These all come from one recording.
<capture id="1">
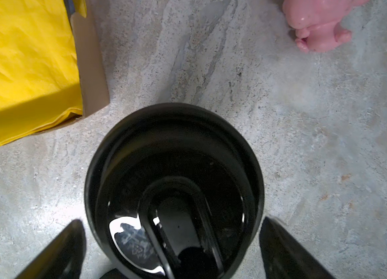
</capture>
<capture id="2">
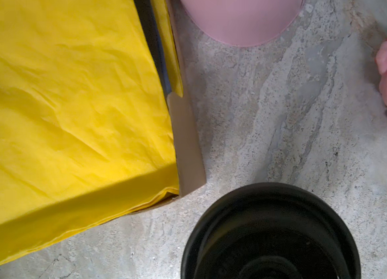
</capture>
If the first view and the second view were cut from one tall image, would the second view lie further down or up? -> up
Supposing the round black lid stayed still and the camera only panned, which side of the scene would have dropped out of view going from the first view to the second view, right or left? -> right
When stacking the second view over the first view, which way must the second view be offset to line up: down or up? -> up
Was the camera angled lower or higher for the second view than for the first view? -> higher
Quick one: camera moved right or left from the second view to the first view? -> right
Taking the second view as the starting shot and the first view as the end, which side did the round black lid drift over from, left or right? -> right
